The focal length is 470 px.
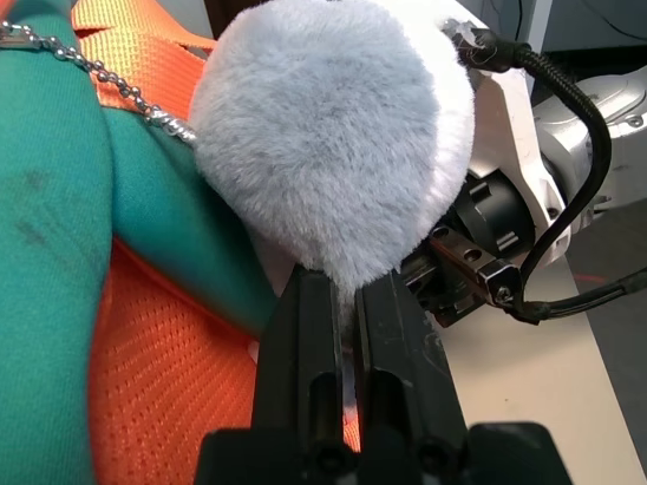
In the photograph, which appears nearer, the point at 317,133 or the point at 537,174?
the point at 317,133

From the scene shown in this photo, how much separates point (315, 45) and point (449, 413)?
0.069m

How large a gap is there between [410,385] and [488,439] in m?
0.015

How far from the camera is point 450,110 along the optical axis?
94 millimetres

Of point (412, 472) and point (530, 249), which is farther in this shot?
point (530, 249)

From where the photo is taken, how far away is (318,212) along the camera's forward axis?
92mm

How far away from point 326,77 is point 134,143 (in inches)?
1.67

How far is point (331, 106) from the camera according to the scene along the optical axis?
3.52 inches

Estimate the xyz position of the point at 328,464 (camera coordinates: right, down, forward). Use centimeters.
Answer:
(0.1, 2.9, 6.1)

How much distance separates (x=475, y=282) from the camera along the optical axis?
15.9cm

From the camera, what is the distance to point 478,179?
0.187 m

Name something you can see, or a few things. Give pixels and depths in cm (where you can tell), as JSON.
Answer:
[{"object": "grey whale charm", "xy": [332, 123], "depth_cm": 9.0}, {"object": "bead chain", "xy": [111, 78]}]

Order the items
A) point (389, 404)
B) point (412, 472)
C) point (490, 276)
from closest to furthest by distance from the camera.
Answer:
point (412, 472) → point (389, 404) → point (490, 276)

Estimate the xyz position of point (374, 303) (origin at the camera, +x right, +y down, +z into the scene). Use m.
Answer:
(0.010, 0.012, 0.091)

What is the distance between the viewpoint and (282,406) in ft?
0.230

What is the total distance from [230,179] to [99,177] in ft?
0.081

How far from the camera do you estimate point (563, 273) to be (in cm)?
34.4

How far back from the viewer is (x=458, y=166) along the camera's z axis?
9.8 centimetres
